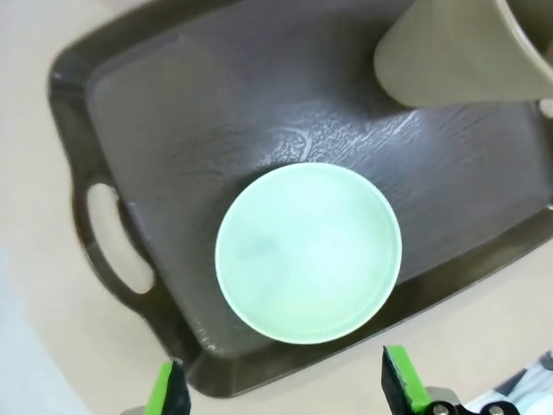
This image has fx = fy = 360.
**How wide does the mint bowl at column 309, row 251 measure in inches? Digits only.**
4.5

